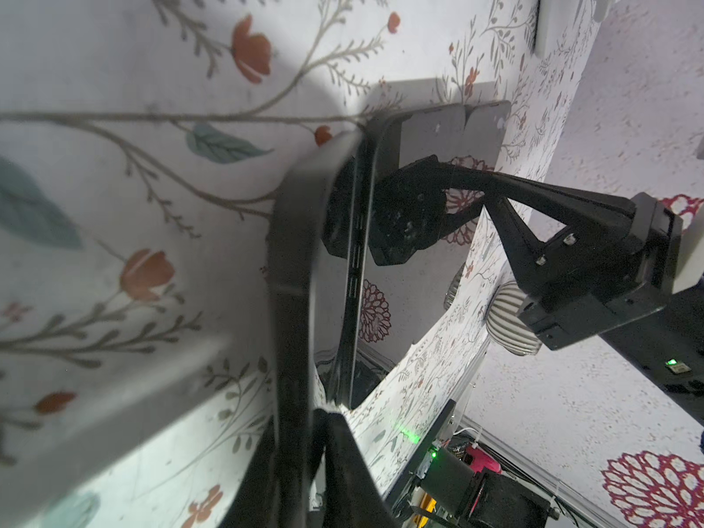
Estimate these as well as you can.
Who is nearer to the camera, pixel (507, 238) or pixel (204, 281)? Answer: Looks like pixel (204, 281).
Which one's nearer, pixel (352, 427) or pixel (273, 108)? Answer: Closer: pixel (273, 108)
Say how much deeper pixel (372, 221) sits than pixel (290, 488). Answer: About 3.9 cm.
